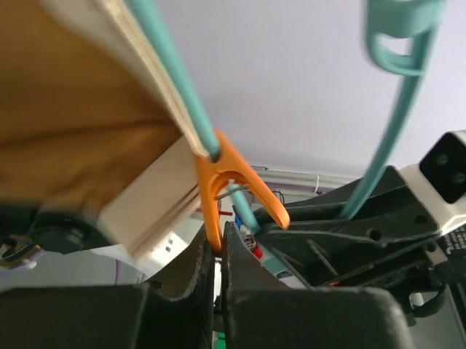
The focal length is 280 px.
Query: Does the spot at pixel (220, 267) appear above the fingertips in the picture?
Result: No.
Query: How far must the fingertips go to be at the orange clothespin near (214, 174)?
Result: Estimated at 45mm.
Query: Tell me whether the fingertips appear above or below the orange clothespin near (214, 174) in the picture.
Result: In the picture, the fingertips are below the orange clothespin near (214, 174).
